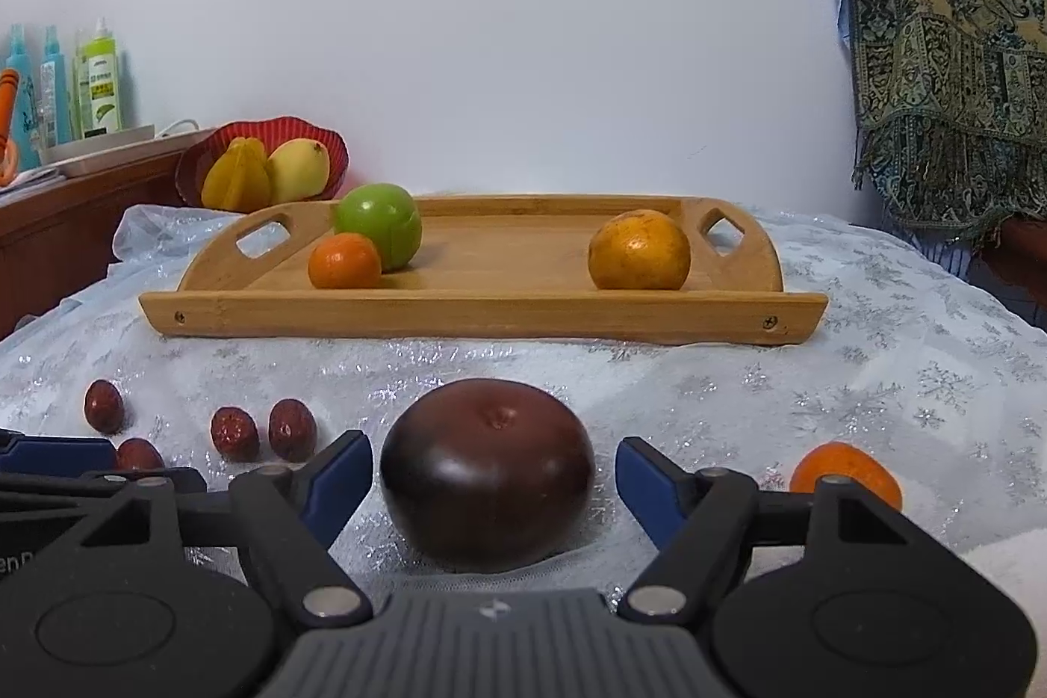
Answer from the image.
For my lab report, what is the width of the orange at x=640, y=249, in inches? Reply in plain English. Side to side, the width of the orange at x=640, y=249 is about 2.0 in.
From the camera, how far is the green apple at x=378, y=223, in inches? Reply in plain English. The range from the camera to the green apple at x=378, y=223 is 13.3 in.
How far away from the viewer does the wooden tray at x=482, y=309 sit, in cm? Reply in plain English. The camera sees the wooden tray at x=482, y=309 at a depth of 26.3 cm.
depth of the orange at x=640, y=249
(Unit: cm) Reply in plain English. The camera is separated from the orange at x=640, y=249 by 25.9 cm.
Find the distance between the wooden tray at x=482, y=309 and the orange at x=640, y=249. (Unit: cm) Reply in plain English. As the crow flies, the wooden tray at x=482, y=309 to the orange at x=640, y=249 is 8.1 cm.
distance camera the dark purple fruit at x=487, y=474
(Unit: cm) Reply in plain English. Along the camera's viewing axis, the dark purple fruit at x=487, y=474 is 14.2 cm out.
